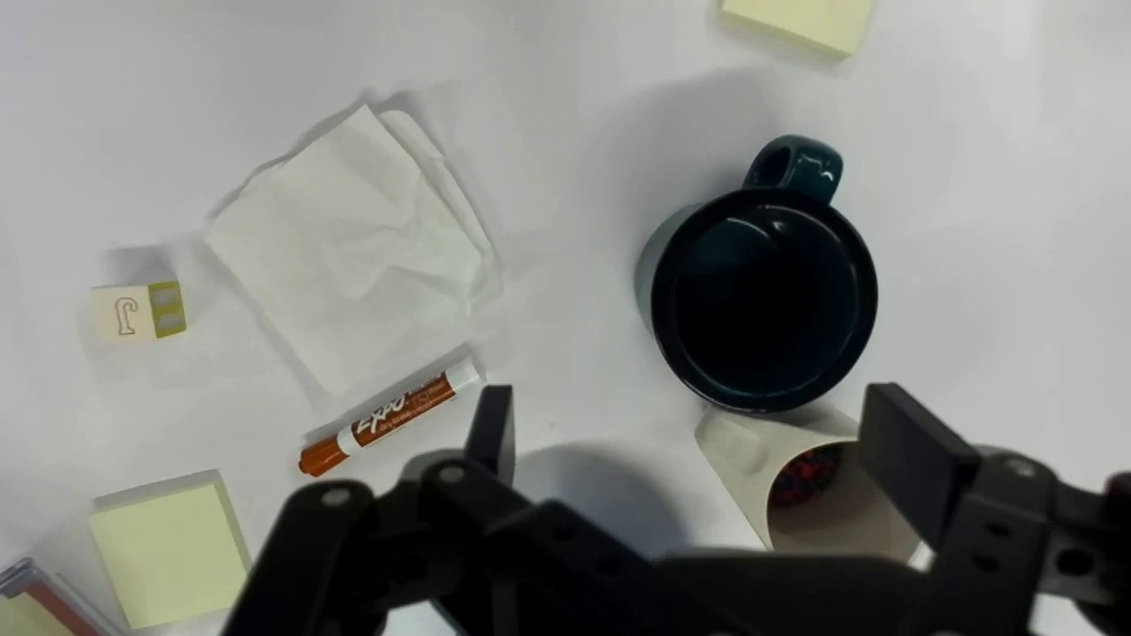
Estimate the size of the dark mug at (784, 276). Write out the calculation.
True span ≈ 10.2 cm
Opposite edges: (668, 364), (852, 226)
Span in the image = √((852 - 668)² + (364 - 226)²) = 230 px
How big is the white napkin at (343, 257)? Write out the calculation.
True span ≈ 13.3 cm
Opposite edges: (261, 311), (456, 184)
Span in the image = √((456 - 261)² + (311 - 184)²) = 233 px
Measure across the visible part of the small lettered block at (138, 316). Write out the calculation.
True span ≈ 2.9 cm
Opposite edges: (136, 285), (140, 339)
Span in the image = √((140 - 136)² + (339 - 285)²) = 54 px
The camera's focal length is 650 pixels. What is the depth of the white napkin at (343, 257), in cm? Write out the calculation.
Depth = focal length · true span / span in the image = 650 · 13.3 / 233 = 37.1 cm
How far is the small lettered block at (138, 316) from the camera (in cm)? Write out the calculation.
Depth = focal length · true span / span in the image = 650 · 2.9 / 54 = 34.9 cm
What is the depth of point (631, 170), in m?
0.368
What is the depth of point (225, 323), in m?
0.378
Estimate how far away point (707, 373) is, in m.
0.301
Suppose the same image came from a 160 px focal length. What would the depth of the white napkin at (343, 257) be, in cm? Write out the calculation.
Depth = focal length · true span / span in the image = 160 · 13.3 / 233 = 9.1 cm
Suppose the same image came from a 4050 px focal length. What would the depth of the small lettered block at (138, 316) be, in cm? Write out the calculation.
Depth = focal length · true span / span in the image = 4050 · 2.9 / 54 = 217.5 cm
